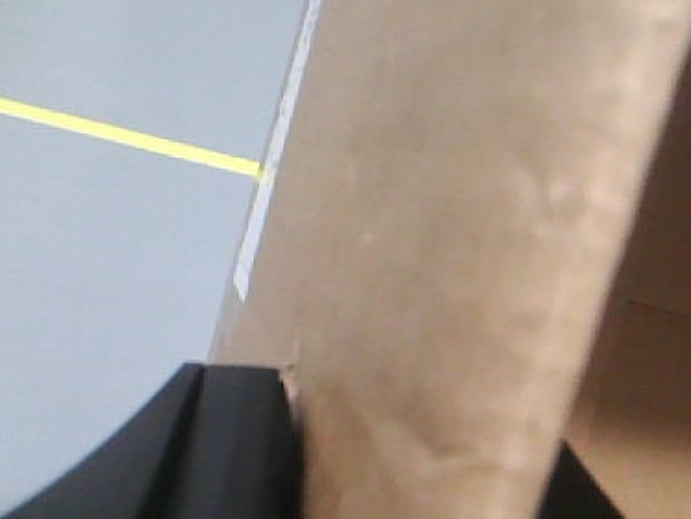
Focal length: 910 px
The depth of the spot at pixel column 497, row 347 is 7.0 centimetres.
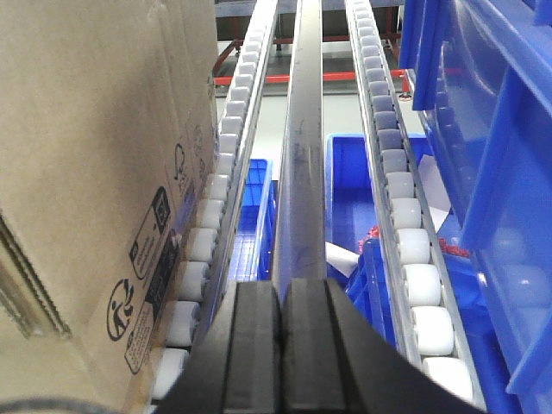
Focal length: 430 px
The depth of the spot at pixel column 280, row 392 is 7.3 centimetres.
